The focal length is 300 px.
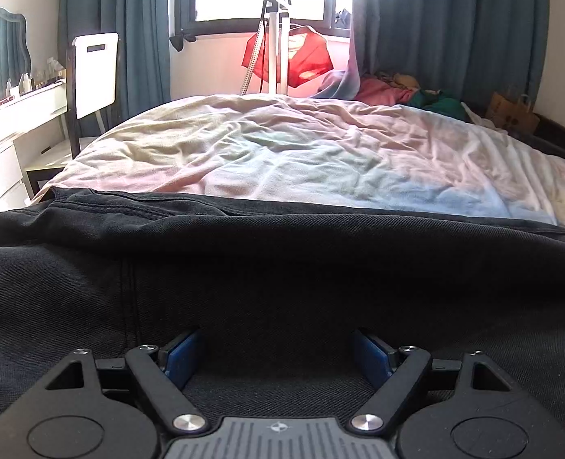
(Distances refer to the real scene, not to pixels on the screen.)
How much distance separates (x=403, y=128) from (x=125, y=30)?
1.67 metres

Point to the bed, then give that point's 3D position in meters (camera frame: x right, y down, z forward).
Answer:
(297, 157), at (0.021, -0.103, 0.433)

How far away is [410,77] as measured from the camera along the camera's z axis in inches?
55.58

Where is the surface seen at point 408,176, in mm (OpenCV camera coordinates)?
(180, -79, 413)

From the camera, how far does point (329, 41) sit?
57.91 inches

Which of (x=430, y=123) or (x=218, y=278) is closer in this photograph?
(x=218, y=278)

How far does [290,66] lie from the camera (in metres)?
1.29

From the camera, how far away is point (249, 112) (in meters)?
0.57

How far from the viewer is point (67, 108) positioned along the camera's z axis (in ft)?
3.19

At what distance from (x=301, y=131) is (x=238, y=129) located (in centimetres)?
10.9

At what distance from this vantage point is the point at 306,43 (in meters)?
1.22

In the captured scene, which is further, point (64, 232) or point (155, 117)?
point (155, 117)

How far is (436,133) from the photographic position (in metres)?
0.59

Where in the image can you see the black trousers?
(277,271)

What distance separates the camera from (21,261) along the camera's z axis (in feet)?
0.53

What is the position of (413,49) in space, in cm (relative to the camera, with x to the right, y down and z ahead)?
(71.9, -102.5, 138.7)

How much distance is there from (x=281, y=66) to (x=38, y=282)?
134.6 centimetres

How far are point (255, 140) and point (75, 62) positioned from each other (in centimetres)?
101.3

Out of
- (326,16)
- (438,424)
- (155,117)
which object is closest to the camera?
(438,424)
